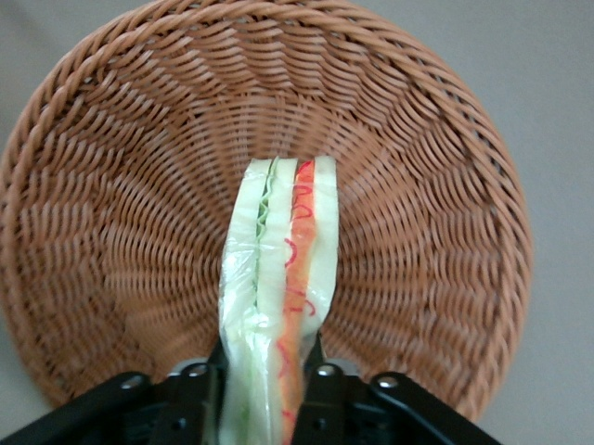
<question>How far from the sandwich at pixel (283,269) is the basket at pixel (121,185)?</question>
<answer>About 14.9 cm.</answer>
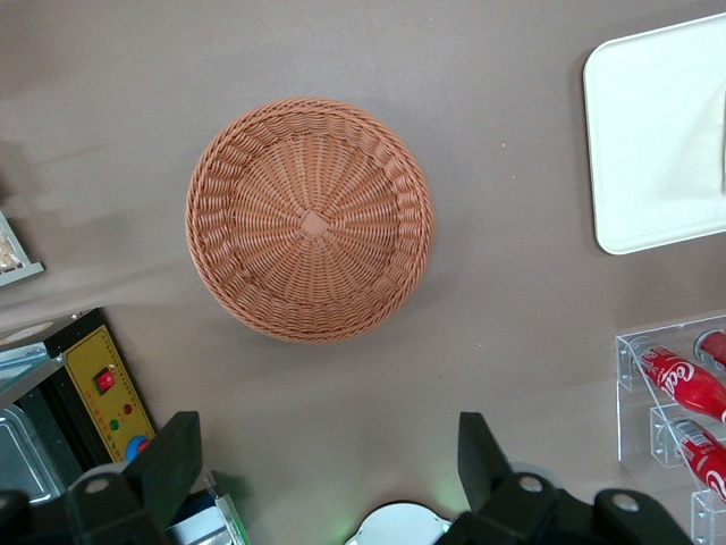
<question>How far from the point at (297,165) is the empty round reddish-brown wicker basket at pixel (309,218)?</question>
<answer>About 6.7 cm.</answer>
